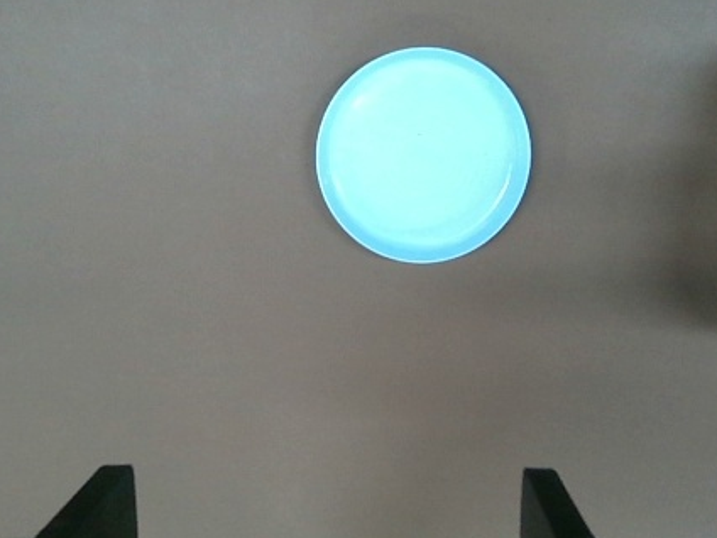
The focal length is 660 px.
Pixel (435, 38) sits 558 mm from the camera.
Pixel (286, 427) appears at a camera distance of 653 mm.
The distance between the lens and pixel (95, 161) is 601 mm.
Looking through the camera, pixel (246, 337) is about 633 mm away.
